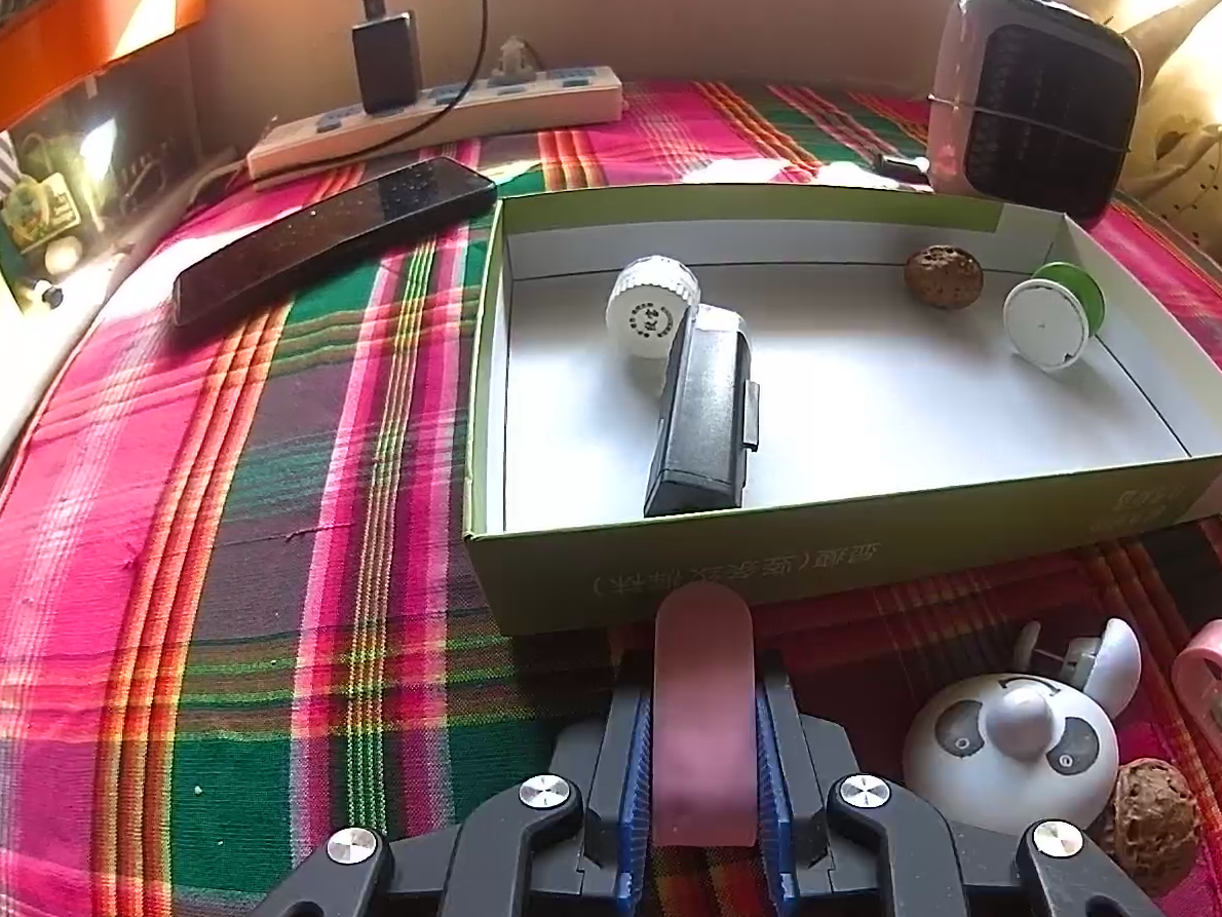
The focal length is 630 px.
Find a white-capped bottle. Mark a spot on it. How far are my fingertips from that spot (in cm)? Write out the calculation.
Where the fingertips would meet: at (697, 674), depth ~ 13.1 cm
White-capped bottle: at (654, 310), depth ~ 17.6 cm
Ahead = object depth - fingertip depth = 17.6 - 13.1 = 4.5 cm
Right of the fingertips ~ -1.3 cm
Down from the fingertips ~ -9.2 cm
Straight-line distance = sqrt(ahead**2 + right**2 + down**2) = sqrt(4.5**2 + (-1.3)**2 + (-9.2)**2) = 10.3 cm
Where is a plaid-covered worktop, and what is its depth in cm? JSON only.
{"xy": [218, 634], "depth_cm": 12.5}
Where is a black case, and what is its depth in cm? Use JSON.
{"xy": [705, 418], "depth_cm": 13.6}
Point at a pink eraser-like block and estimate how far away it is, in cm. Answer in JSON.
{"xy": [702, 716], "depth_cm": 10.1}
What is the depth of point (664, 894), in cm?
10.2
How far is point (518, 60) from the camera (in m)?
0.335
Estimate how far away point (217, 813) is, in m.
0.098
